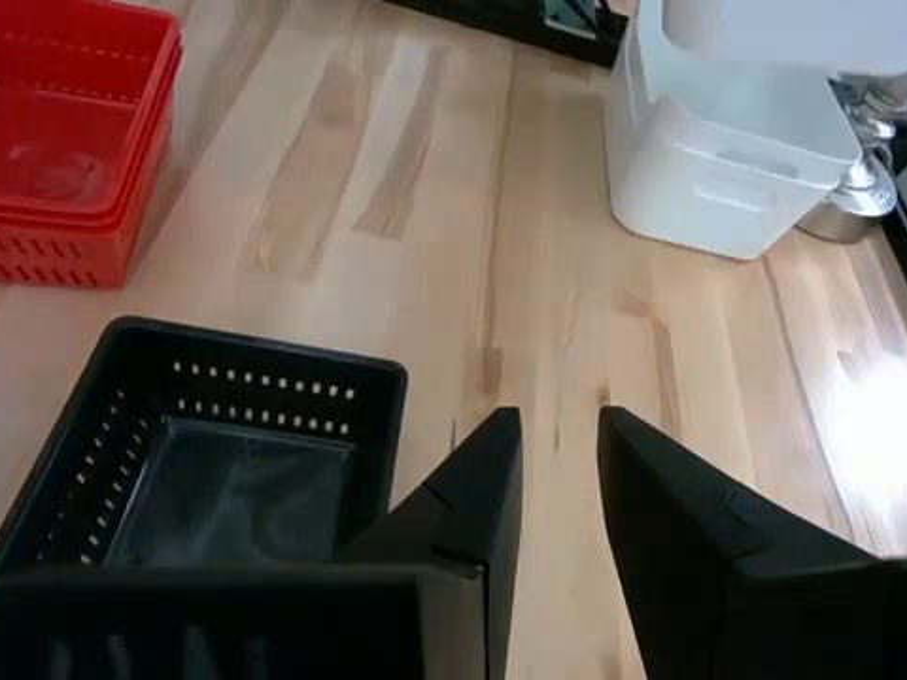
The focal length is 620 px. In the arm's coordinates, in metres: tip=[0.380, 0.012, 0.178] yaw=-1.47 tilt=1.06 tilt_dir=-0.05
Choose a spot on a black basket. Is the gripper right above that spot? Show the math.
Black basket: pixel (214, 422)
Where the gripper would land: (427, 664)
Gap right in the picture ≈ -0.101 m
Gap up in the picture ≈ 0.084 m
Picture right, in the arm's axes = (cos(yaw), sin(yaw)) = (cos(-1.47), sin(-1.47)) = (0.101, -0.995)
Picture up, in the arm's axes = (-sin(yaw), cos(yaw)) = (0.995, 0.101)
Move = gap right * picture right + gap up * picture up = -0.101 * (0.101, -0.995) + 0.084 * (0.995, 0.101) = (0.073, 0.109) m
Goal = tip + move = (0.380, 0.012) + (0.073, 0.109) = (0.453, 0.121) m
Distance to move = sqrt(0.073^2 + 0.109^2) = 0.131 m
Lined up (within 0.02 m)? 0.131 >= 0.02, so no
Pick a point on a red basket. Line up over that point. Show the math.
Red basket: pixel (42, 135)
Where the gripper would land: (427, 664)
Gap right in the picture ≈ -0.234 m
Gap up in the picture ≈ 0.241 m
Picture right, in the arm's axes = (cos(yaw), sin(yaw)) = (cos(-1.47), sin(-1.47)) = (0.101, -0.995)
Picture up, in the arm's axes = (-sin(yaw), cos(yaw)) = (0.995, 0.101)
Move = gap right * picture right + gap up * picture up = -0.234 * (0.101, -0.995) + 0.241 * (0.995, 0.101) = (0.216, 0.257) m
Goal = tip + move = (0.380, 0.012) + (0.216, 0.257) = (0.596, 0.269) m
Distance to move = sqrt(0.216^2 + 0.257^2) = 0.336 m
Lined up before the move (within 0.02 m)? 0.336 >= 0.02, so no
